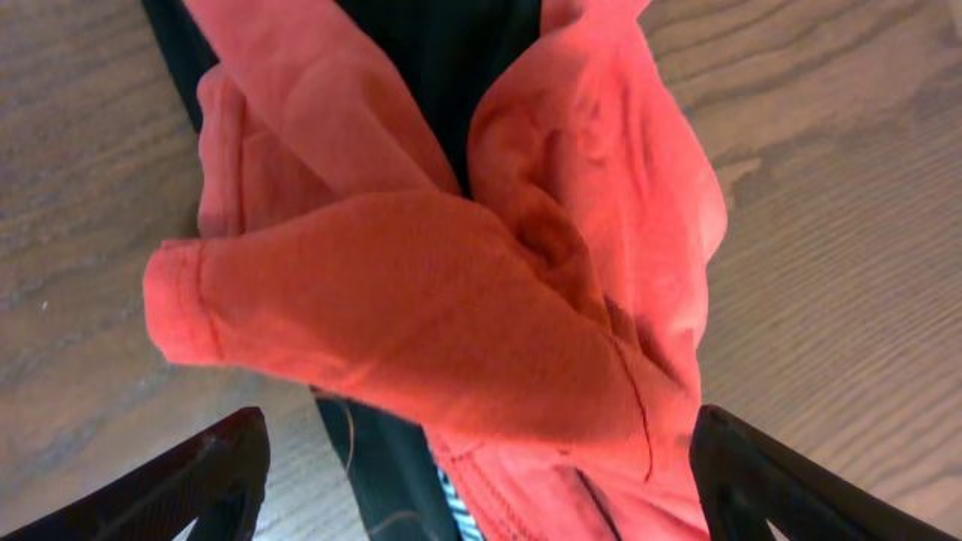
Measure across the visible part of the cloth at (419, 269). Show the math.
Actual span ≈ 16.2 cm
Edges: (148, 269), (704, 269)
Span in pixels = 704 - 148 = 556 px
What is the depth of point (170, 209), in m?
0.15
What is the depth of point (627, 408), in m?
0.12
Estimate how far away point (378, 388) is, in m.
0.12
